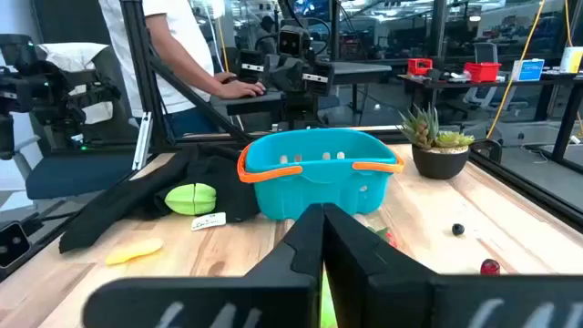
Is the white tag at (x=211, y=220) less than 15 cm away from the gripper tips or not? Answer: no
